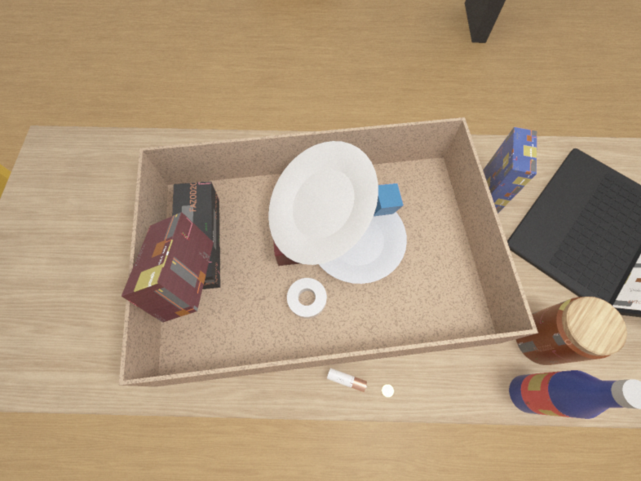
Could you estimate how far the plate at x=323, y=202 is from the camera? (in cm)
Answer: 62.5 cm.
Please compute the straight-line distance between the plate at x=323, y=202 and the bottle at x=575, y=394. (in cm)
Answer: 44.4 cm.
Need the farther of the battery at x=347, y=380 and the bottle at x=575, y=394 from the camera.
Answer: The battery.
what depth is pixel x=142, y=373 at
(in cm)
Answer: 56.3 cm.
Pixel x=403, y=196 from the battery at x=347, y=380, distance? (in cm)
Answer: 37.7 cm.
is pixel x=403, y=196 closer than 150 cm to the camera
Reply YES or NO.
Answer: YES.
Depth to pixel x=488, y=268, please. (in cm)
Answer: 64.5 cm.
